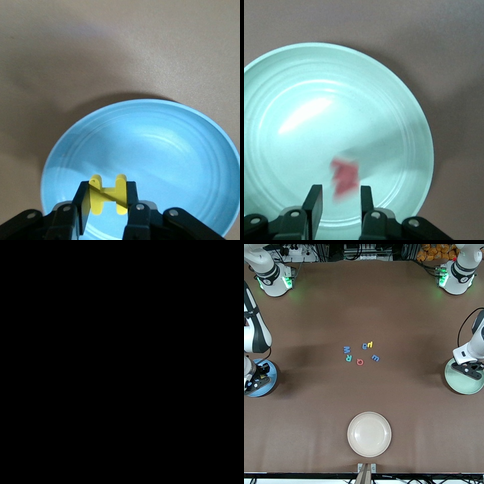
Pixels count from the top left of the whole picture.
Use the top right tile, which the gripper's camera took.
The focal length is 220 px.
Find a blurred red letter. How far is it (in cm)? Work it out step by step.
Position in the image: (345, 177)
Endpoints: (332, 179), (358, 177)
Size in the image = sqrt((358 - 332)^2 + (179 - 177)^2) = 26 px
Real size ≈ 2.6 cm
Distance from the camera = focal length * real size / size in the image = 220 * 2.6 / 26 = 22.0 cm
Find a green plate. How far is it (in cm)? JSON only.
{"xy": [267, 125], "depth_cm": 21.5}
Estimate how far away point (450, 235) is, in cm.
22.1
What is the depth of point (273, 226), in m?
0.113
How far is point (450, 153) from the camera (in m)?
0.203
